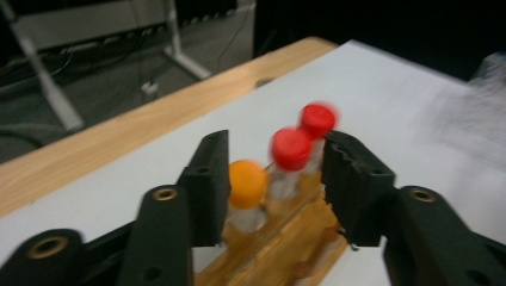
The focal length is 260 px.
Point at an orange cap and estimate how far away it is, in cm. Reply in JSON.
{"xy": [248, 175], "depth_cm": 11.6}
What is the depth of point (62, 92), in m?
1.403
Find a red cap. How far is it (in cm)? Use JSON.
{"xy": [290, 141], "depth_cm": 12.6}
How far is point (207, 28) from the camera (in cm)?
218.8
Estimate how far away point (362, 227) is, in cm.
7.5
